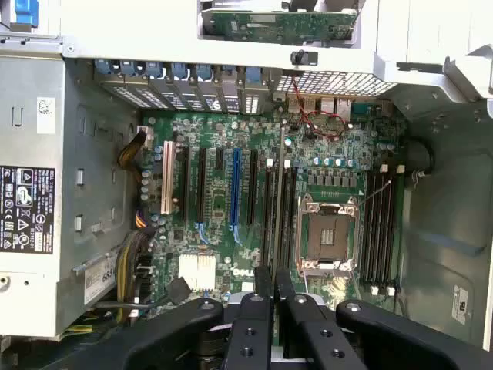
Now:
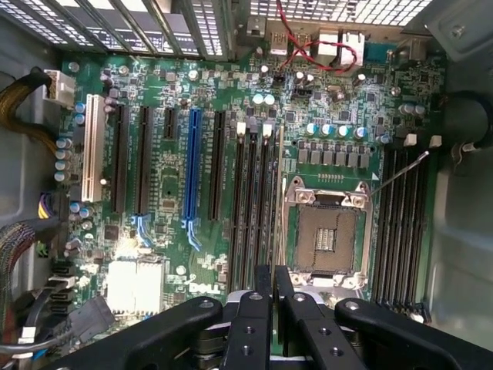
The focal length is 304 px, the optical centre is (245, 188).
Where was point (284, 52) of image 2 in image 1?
[297, 111]
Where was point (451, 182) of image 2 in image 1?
[413, 196]
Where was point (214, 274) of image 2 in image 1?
[250, 262]
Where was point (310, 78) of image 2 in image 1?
[315, 127]
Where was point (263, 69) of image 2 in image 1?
[284, 122]
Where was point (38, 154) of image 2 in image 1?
[131, 182]
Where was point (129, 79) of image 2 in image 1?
[190, 128]
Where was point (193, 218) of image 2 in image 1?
[237, 224]
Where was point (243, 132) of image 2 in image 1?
[270, 165]
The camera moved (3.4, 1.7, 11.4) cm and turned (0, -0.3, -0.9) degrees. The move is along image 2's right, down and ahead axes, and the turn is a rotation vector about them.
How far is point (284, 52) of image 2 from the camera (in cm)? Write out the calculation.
In image 1: (297, 111)
Lens distortion: small
With the camera's turn undone = (297, 111) rotated by (0, 0.3, 0.9) degrees = (300, 112)
Shift in y = 112 - 52 = 60 px
Pixels from centre = 112 - 188 = -76 px
Depth = (focal length · move down - pixels from centre · move ahead) / shift = (304 · 1.7 - (-76) · 11.4) / 60 = (516.8 - (-866.4)) / 60 = 1383.2 / 60 = 23.1 cm
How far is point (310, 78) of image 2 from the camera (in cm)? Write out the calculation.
In image 1: (315, 127)
Lens distortion: small
With the camera's turn undone = (315, 127) rotated by (0, 0.3, 0.9) degrees = (318, 128)
Shift in y = 128 - 78 = 50 px
Pixels from centre = 128 - 188 = -60 px
Depth = (focal length · move down - pixels from centre · move ahead) / shift = (304 · 1.7 - (-60) · 11.4) / 50 = (516.8 - (-684)) / 50 = 1200.8 / 50 = 24.0 cm
